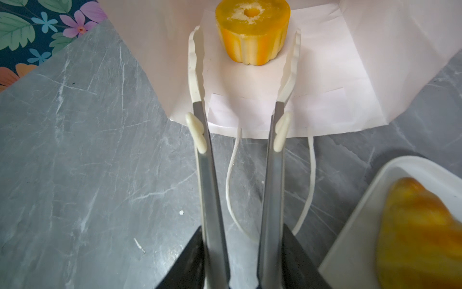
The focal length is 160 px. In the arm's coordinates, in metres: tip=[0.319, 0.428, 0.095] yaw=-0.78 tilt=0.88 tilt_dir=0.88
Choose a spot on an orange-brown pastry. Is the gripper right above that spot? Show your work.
Orange-brown pastry: pixel (419, 246)
Going straight down, the gripper lands at: (248, 224)
Gap right in the image ≈ 0.123 m
Gap up in the image ≈ -0.012 m
Image right, in the arm's axes = (cos(yaw), sin(yaw)) = (cos(-0.78), sin(-0.78)) = (0.711, -0.703)
Image up, in the arm's axes = (-sin(yaw), cos(yaw)) = (0.703, 0.711)
Move = gap right · image right + gap up · image up = 0.123 · (0.711, -0.703) + (-0.012) · (0.703, 0.711) = (0.079, -0.095) m
New position = tip + move = (0.319, 0.428) + (0.079, -0.095) = (0.398, 0.333) m
Length of the move = √(0.079² + (-0.095)²) = 0.124 m
Lined up (within 0.02 m)? 0.124 ≥ 0.02, so no
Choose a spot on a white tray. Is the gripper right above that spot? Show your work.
White tray: pixel (347, 268)
Going straight down, the gripper lands at: (248, 224)
Gap right in the image ≈ 0.086 m
Gap up in the image ≈ -0.033 m
Image right, in the arm's axes = (cos(yaw), sin(yaw)) = (cos(-0.78), sin(-0.78)) = (0.711, -0.703)
Image up, in the arm's axes = (-sin(yaw), cos(yaw)) = (0.703, 0.711)
Move = gap right · image right + gap up · image up = 0.086 · (0.711, -0.703) + (-0.033) · (0.703, 0.711) = (0.038, -0.084) m
New position = tip + move = (0.319, 0.428) + (0.038, -0.084) = (0.357, 0.344) m
Length of the move = √(0.038² + (-0.084)²) = 0.092 m
Lined up (within 0.02 m)? 0.092 ≥ 0.02, so no
